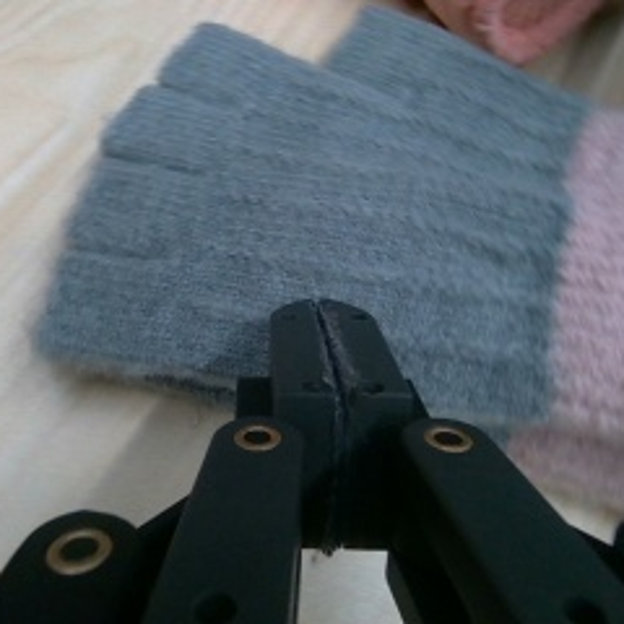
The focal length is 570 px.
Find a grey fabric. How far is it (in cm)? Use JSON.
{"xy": [289, 188], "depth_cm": 12.5}
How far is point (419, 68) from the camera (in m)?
0.14
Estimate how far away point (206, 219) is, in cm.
11.9
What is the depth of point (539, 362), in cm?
9.6
